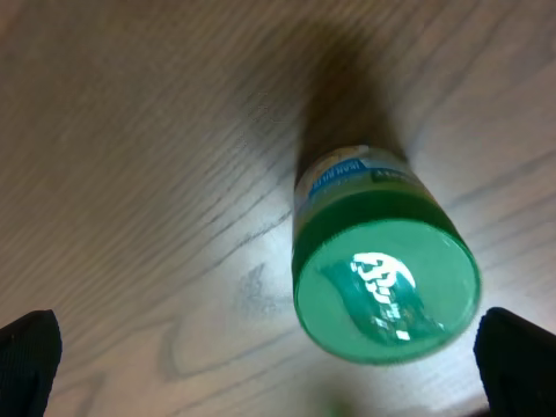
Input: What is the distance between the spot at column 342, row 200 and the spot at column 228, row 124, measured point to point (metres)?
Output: 0.083 metres.
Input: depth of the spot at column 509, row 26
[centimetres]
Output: 16.8 centimetres.
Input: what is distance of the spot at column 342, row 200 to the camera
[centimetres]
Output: 14.1 centimetres.
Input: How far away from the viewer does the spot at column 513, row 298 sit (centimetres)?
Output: 23.2 centimetres.
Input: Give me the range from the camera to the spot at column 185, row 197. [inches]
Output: 8.4 inches.
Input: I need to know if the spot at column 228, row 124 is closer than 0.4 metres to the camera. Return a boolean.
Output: True
